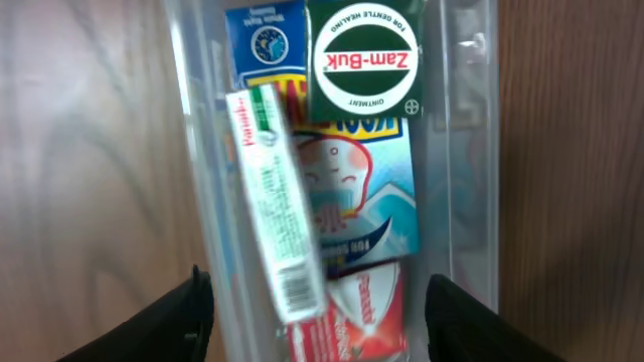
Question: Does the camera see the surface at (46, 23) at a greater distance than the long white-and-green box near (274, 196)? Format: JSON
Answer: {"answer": true}

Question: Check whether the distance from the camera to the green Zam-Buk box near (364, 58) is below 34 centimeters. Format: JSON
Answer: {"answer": true}

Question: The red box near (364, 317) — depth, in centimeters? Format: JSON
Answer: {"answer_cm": 23.3}

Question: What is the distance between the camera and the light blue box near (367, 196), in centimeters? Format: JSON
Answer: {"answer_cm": 22.0}

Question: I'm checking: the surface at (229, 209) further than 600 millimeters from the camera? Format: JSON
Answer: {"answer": false}

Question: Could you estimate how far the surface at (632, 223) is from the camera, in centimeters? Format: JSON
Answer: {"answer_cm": 29.5}

